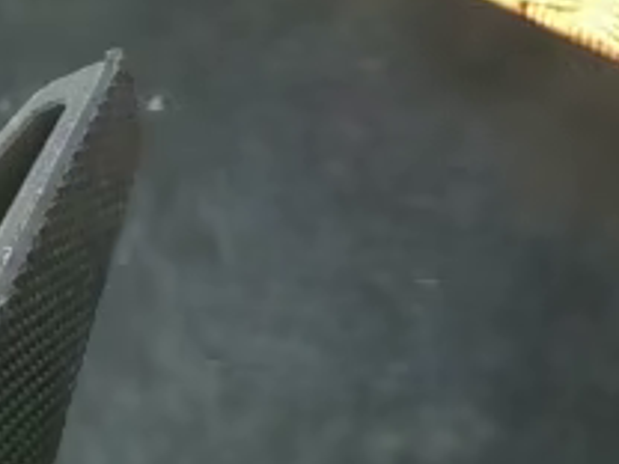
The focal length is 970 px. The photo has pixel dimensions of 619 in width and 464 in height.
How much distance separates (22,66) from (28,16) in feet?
0.060

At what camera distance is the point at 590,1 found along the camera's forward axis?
216 millimetres

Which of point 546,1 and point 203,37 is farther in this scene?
point 203,37

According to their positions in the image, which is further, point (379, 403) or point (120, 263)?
point (120, 263)

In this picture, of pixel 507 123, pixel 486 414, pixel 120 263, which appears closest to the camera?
pixel 486 414

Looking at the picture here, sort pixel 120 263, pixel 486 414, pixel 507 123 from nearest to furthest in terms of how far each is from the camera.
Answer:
1. pixel 486 414
2. pixel 507 123
3. pixel 120 263

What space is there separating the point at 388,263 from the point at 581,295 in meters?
0.047

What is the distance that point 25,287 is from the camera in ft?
0.316

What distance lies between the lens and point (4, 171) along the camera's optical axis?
0.348 ft

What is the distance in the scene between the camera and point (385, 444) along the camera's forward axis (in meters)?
0.224

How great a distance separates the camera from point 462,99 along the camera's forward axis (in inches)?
9.62

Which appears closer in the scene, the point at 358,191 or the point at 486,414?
the point at 486,414

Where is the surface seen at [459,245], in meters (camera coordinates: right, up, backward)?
(0.037, -0.003, -0.232)

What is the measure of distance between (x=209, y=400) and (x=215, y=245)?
39mm

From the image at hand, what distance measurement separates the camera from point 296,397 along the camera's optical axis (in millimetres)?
235

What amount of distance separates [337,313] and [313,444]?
31 mm

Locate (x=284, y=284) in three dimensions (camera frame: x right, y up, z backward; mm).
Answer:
(-6, -13, -246)

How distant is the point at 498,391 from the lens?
0.218 m

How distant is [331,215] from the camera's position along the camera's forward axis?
24.7 cm

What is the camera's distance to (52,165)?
4.19 inches

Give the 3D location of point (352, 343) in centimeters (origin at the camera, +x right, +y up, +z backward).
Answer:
(1.1, -2.6, -23.4)

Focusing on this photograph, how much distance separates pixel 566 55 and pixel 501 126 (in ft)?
0.082

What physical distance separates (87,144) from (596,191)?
146 mm
